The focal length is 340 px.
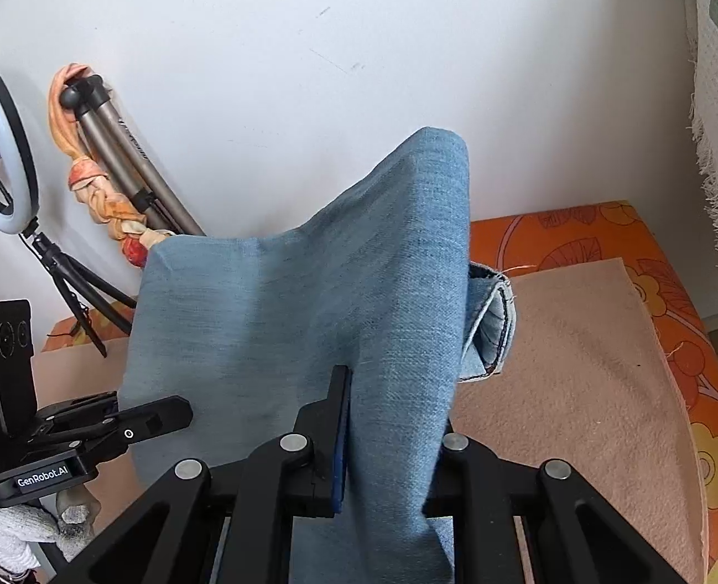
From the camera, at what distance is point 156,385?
177 millimetres

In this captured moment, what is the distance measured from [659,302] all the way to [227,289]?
1.077 feet

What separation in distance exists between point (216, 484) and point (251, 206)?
1.065 feet

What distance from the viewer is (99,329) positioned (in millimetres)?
474

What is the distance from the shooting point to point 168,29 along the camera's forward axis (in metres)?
0.198

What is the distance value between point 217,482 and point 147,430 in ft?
0.364

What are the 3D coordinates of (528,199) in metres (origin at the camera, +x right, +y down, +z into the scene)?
(0.171, -0.094, 0.307)

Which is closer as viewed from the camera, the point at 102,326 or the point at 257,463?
the point at 257,463

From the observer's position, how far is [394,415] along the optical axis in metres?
0.078

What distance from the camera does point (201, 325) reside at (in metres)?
0.192

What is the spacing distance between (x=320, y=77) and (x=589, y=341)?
29.6 centimetres

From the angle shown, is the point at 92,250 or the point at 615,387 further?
the point at 92,250

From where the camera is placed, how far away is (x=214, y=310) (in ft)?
0.635

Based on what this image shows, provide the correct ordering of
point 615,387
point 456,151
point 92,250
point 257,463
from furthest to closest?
point 92,250
point 615,387
point 456,151
point 257,463

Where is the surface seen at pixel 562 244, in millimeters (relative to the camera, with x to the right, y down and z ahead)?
(190, -45, 278)

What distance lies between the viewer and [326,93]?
252mm

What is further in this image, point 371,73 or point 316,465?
point 371,73

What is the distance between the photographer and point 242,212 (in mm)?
355

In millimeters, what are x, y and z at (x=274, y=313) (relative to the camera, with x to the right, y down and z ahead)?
(-44, 11, 174)

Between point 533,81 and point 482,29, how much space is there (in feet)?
0.205

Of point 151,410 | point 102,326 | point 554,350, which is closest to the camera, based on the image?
point 151,410

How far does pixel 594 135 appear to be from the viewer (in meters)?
0.240

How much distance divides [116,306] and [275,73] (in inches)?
19.29
